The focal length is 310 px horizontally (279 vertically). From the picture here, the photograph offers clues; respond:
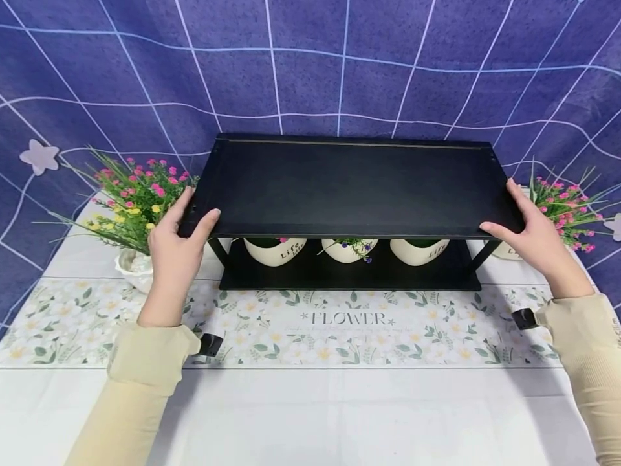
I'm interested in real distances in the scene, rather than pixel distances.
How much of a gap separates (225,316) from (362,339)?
0.23 meters

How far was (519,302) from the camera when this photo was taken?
0.51 m

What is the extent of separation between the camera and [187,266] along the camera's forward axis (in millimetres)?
379

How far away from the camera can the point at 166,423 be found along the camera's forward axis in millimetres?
441

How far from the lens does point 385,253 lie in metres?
0.59

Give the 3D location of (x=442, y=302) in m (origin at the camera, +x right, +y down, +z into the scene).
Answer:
(0.234, 0.136, 0.518)

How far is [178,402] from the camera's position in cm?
45.5

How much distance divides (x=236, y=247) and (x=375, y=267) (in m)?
0.27

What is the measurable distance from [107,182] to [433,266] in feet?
1.84

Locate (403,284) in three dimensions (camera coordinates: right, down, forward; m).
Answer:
(0.171, 0.106, 0.549)

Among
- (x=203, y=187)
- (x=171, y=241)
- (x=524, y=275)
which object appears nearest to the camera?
(x=171, y=241)

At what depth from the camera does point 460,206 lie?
408 mm

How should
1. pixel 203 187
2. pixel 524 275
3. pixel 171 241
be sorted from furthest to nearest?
pixel 524 275, pixel 203 187, pixel 171 241

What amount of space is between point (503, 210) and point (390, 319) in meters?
0.26

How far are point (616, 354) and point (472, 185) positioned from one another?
0.916ft

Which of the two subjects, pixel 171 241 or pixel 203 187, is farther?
pixel 203 187

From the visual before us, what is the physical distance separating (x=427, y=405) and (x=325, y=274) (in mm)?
290

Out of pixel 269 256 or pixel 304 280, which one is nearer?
pixel 269 256

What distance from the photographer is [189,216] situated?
1.386 ft

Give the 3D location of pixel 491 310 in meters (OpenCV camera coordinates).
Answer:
(0.315, 0.151, 0.500)

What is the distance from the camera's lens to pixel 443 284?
53.4 cm

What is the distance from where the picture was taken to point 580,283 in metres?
0.32

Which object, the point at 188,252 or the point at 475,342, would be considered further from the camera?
the point at 475,342
